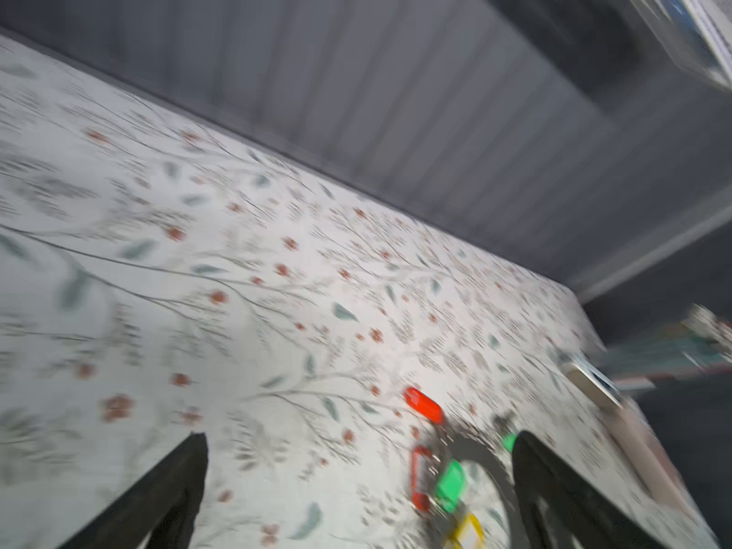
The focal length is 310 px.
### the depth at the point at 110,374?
about 207mm

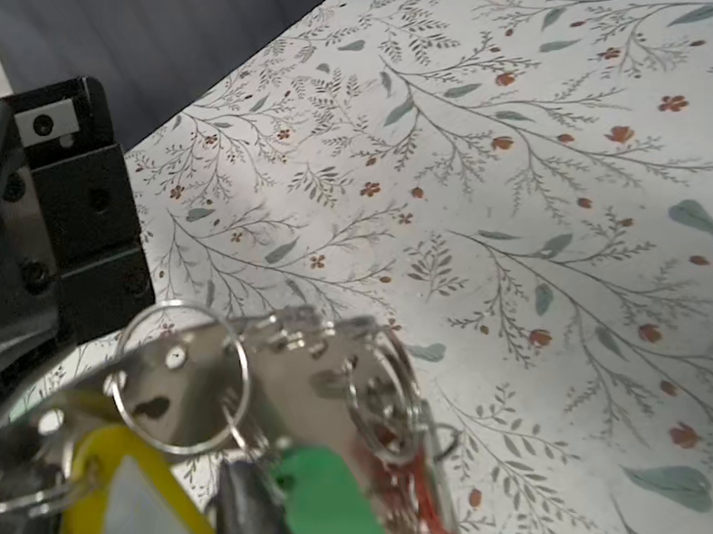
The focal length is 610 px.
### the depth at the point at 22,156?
about 133mm

